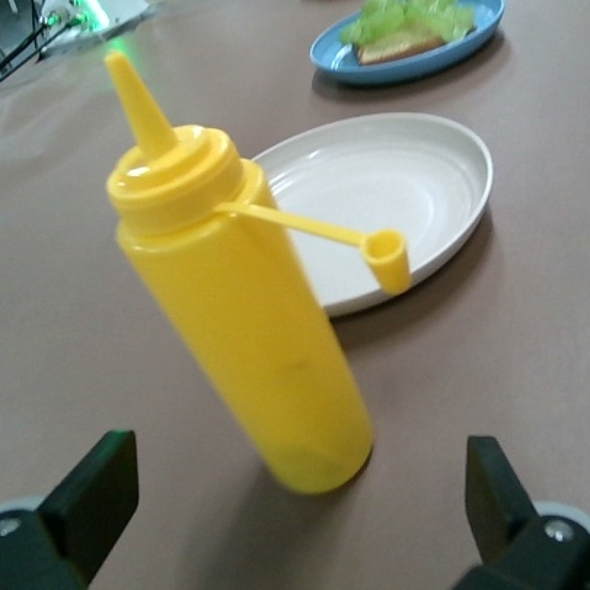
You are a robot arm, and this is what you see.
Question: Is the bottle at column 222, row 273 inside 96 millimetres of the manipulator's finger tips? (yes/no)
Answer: Yes

